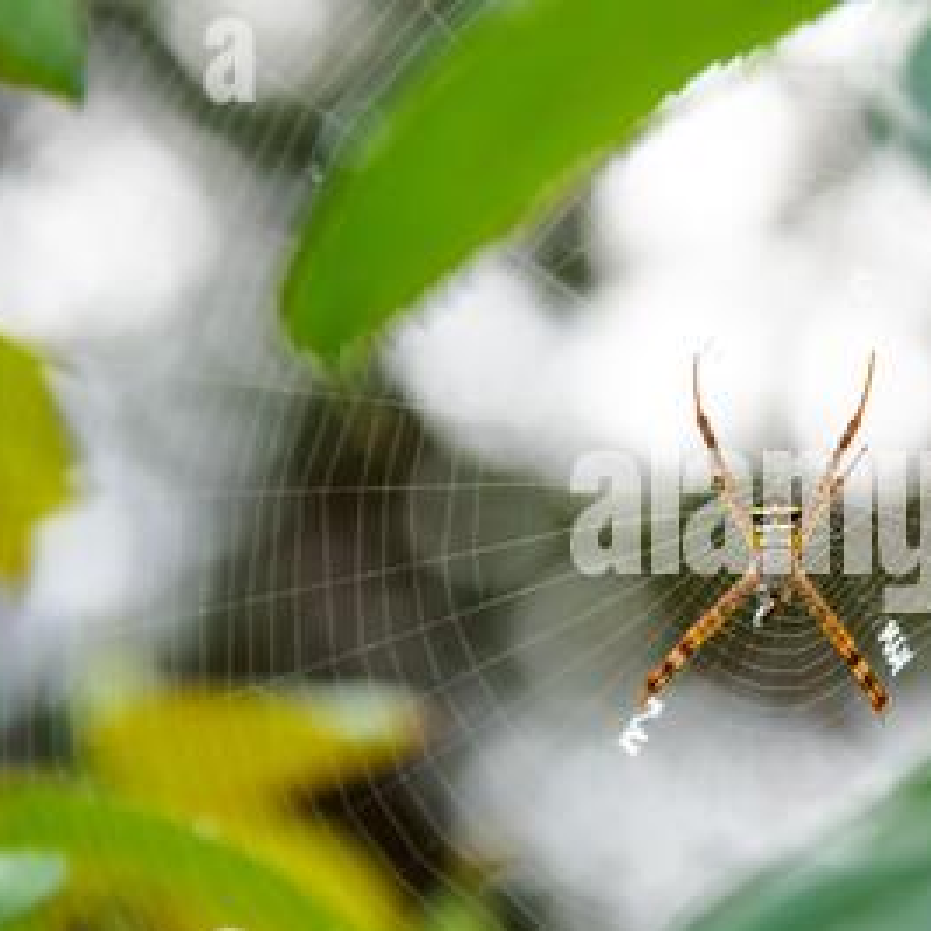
how much further back is the yellow-green leaf at x=246, y=743 compared to pixel x=533, y=15
[inches] Digits only. 6.6
Is the distance from the camera to pixel x=614, y=19 smaller than the distance from the camera to pixel x=22, y=460? Write 1 for yes and 0 for no. 1
Camera-to-pixel x=561, y=75 range, in inches? Digits only. 8.1
what's the real distance the yellow-green leaf at x=246, y=743 to pixel x=533, y=15
[inches] Digits only. 7.3
